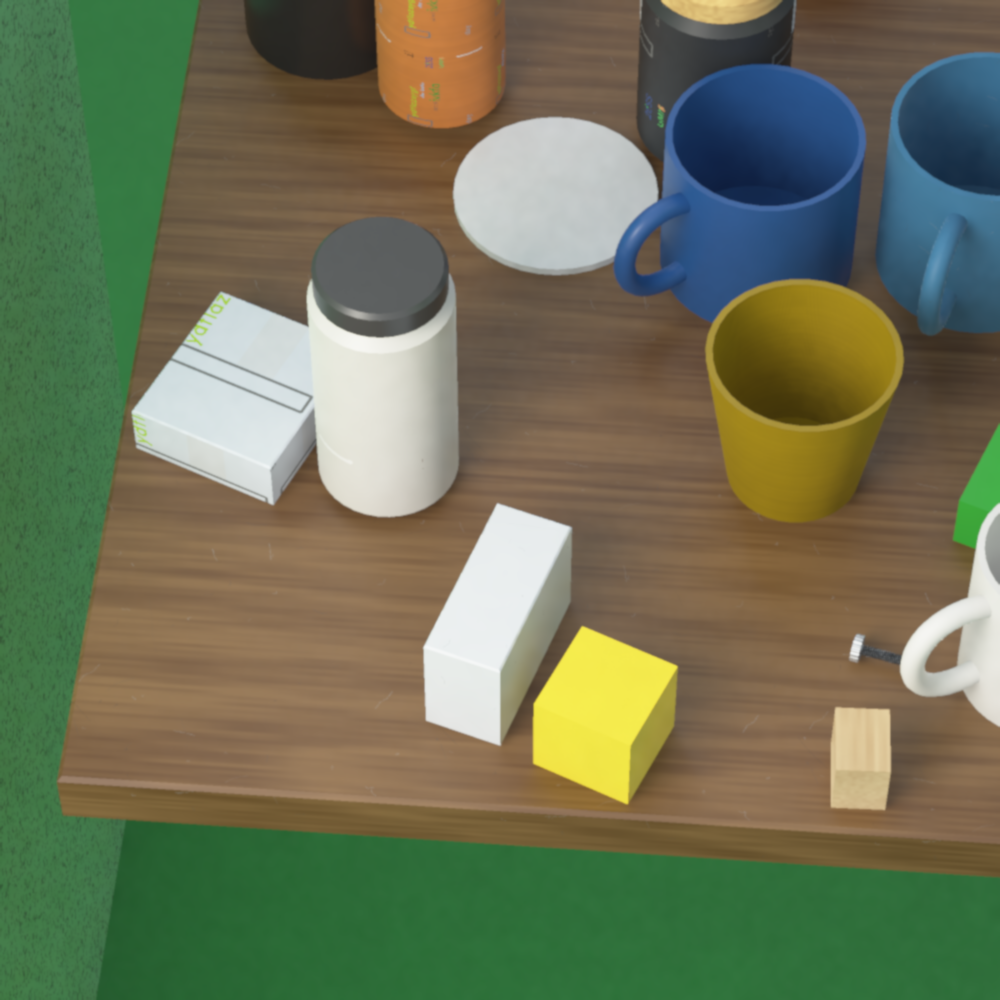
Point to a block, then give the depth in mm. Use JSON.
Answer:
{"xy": [860, 758], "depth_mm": 1497}

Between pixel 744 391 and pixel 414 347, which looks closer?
pixel 414 347

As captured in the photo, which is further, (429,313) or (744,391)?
(744,391)

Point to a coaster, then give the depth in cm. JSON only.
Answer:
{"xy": [552, 194], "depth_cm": 172.0}

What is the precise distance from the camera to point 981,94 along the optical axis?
167.3cm

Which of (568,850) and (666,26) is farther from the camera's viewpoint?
(568,850)

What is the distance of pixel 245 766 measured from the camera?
1530 mm

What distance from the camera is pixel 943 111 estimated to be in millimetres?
1677

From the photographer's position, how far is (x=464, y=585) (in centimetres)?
151.8

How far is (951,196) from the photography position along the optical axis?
1.606m

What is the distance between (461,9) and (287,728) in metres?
0.360

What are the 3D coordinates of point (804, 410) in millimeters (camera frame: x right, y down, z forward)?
(137, -40, 1634)

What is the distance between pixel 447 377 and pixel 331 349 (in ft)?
0.186

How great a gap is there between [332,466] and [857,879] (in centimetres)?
90.3

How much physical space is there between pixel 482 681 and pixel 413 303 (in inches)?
6.24

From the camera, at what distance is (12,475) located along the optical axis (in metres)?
1.943

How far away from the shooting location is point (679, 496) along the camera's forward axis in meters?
1.616

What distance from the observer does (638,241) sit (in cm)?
162.3

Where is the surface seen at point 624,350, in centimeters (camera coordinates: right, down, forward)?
(5.7, -6.8, 166.7)
